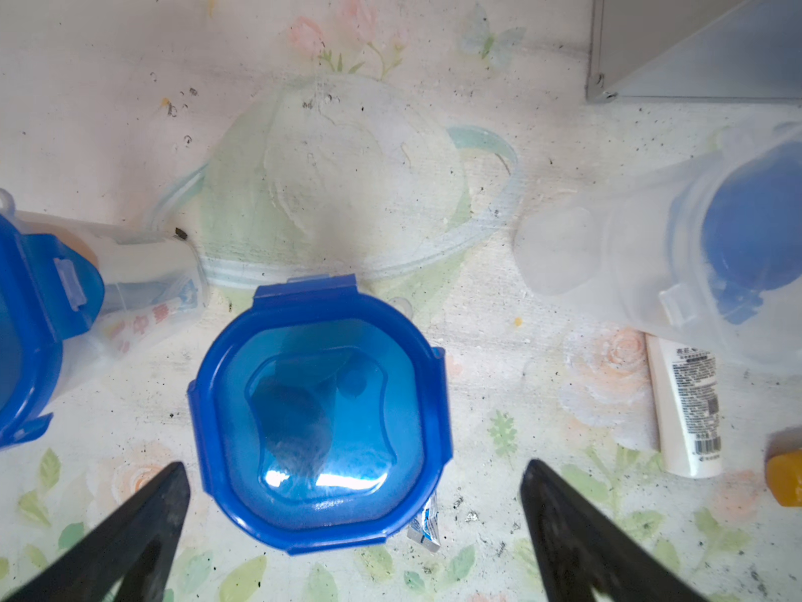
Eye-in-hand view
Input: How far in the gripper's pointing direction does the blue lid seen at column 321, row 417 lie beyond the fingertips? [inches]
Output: 0.7in
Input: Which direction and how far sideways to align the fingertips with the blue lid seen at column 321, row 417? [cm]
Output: Left by 1.2cm
